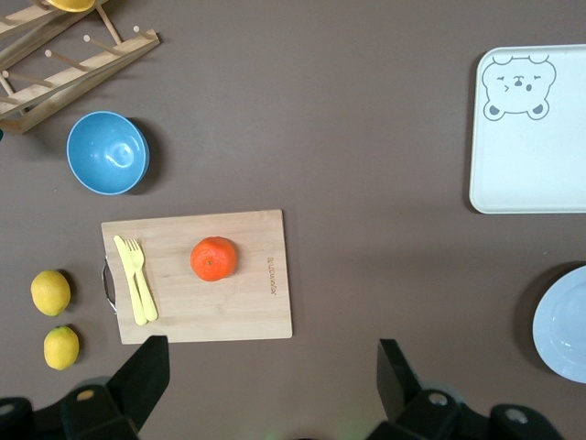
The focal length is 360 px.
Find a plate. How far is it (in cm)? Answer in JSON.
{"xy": [560, 313], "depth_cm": 61.6}
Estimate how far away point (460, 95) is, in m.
0.580
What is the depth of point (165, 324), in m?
0.663
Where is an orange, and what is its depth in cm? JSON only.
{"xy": [214, 258], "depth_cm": 57.7}
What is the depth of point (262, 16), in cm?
57.6
